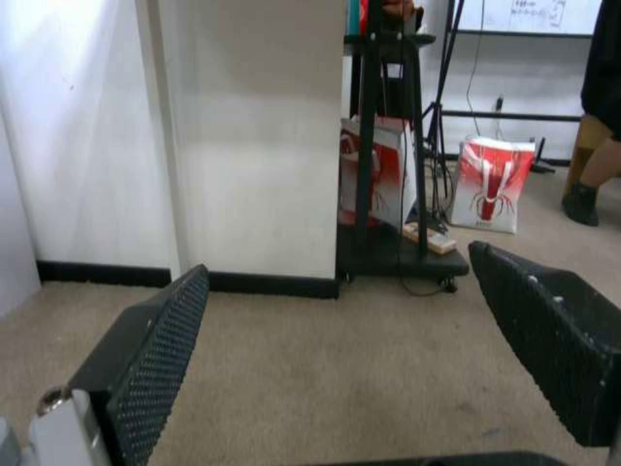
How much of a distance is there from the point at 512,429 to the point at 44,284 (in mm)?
1267

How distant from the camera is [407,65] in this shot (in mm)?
929

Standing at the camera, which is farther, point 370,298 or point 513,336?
point 370,298

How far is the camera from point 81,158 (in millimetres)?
862

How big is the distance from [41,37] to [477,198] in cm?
160.0

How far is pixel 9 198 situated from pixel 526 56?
3.332 meters

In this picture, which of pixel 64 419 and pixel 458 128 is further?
pixel 458 128

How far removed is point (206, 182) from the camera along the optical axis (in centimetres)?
86.5

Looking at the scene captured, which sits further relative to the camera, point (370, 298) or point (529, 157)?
point (529, 157)

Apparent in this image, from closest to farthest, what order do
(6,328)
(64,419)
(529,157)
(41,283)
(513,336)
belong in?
1. (64,419)
2. (513,336)
3. (6,328)
4. (41,283)
5. (529,157)

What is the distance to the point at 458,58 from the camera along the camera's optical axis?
8.750 ft

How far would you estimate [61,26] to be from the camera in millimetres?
769

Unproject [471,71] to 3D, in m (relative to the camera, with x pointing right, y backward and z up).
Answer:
(1.342, -2.693, 1.067)

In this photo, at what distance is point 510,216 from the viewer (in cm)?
144.8

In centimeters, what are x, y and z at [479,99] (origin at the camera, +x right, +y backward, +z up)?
(144.0, -275.6, 90.8)

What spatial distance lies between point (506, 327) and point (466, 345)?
0.805 meters

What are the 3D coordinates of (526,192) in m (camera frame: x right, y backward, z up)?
(1.395, -2.079, 0.225)

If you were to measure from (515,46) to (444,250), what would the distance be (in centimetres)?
235.8

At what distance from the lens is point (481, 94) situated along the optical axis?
2745 mm

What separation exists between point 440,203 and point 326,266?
1.049 meters

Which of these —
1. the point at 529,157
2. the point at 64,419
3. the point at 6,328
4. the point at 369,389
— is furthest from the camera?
the point at 529,157

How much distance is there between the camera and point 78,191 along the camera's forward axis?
89.0cm

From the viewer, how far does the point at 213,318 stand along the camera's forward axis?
85.1 cm
